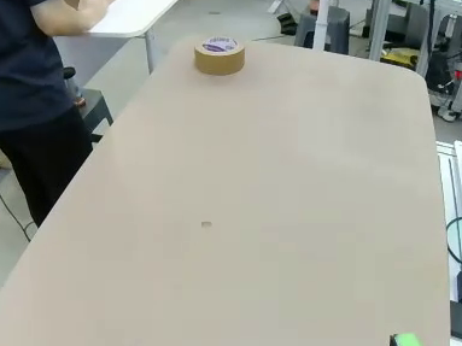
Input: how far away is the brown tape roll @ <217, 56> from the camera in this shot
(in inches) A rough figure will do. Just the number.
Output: 34
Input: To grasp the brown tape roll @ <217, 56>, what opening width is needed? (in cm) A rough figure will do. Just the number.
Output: 10
